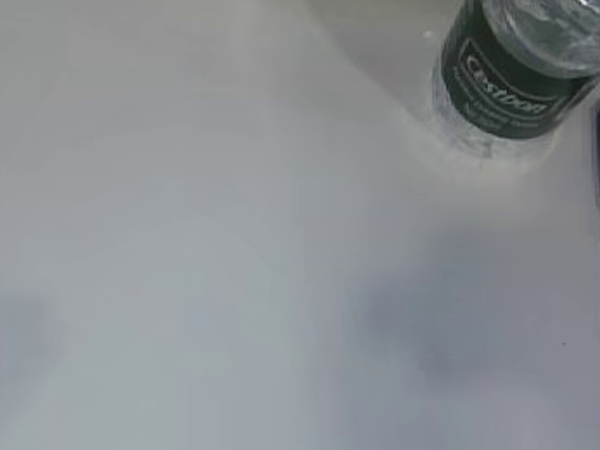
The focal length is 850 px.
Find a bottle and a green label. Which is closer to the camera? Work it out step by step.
Bottle: pixel (543, 25), depth ~ 28.2 cm
Green label: pixel (516, 102), depth ~ 32.1 cm
Depths: 28.2 < 32.1
Closer to the camera: bottle
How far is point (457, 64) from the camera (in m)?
0.33
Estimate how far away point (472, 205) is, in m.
0.37
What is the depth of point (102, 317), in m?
0.34
